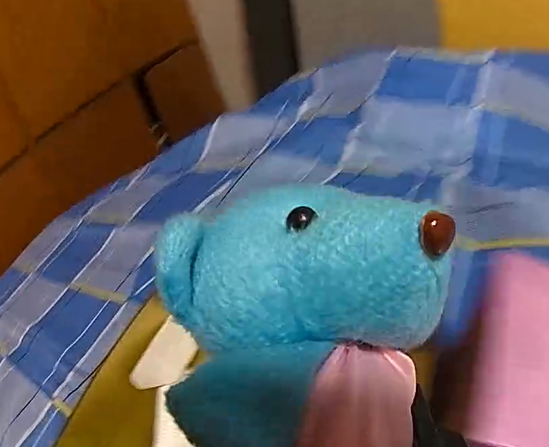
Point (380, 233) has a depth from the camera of 80 mm.
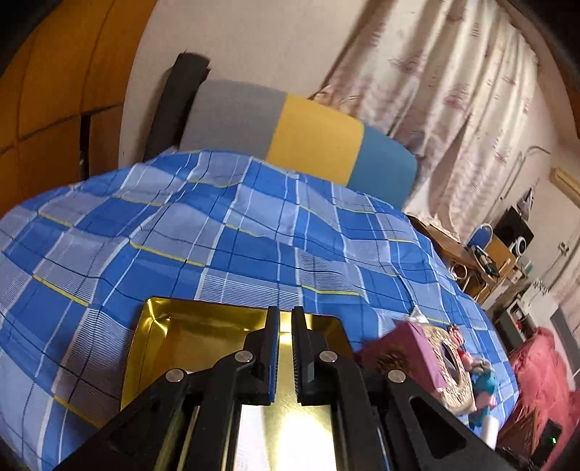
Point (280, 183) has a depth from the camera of 657 mm.
